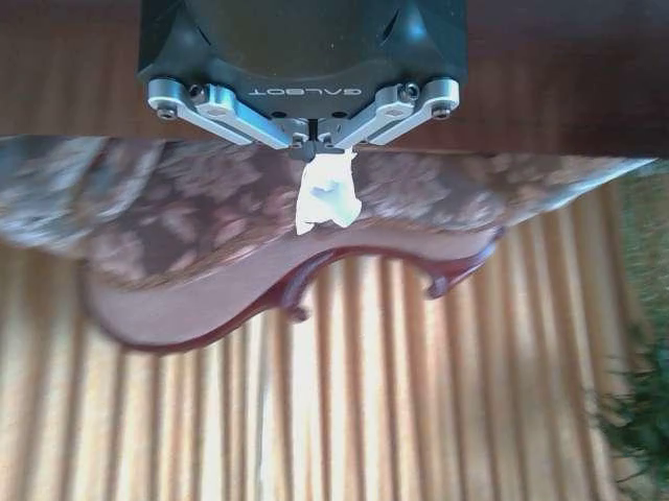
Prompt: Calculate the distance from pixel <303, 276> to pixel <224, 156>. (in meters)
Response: 0.58 m

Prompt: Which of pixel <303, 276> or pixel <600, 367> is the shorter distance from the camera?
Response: Pixel <303, 276>

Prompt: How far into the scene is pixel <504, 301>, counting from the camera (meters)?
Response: 2.32 m

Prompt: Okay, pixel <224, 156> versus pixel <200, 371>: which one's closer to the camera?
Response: Pixel <224, 156>

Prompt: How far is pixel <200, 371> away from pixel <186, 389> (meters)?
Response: 0.11 m

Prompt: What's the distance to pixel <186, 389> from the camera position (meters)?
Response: 2.02 m

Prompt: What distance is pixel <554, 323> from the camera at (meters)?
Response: 2.31 m

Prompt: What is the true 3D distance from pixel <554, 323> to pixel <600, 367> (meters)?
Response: 0.35 m

